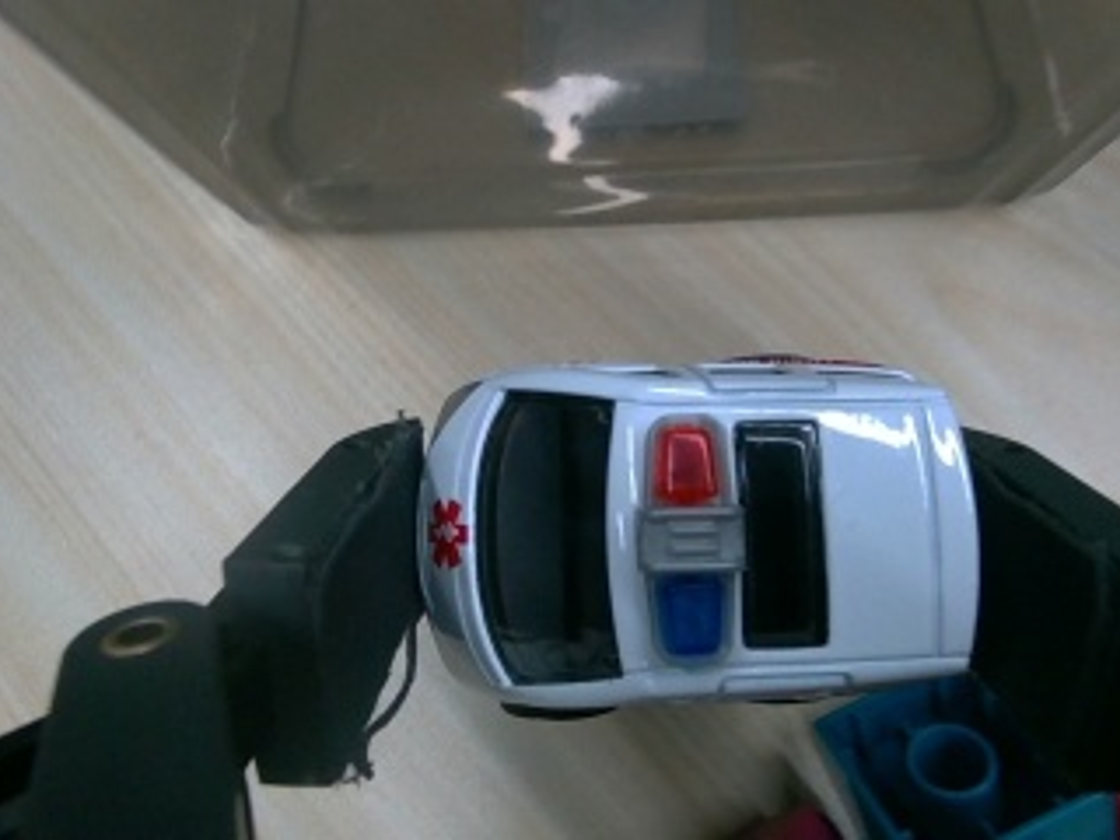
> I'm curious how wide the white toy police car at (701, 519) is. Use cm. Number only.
3.4
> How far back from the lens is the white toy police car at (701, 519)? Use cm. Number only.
7.3
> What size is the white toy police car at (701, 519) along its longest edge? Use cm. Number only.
5.8
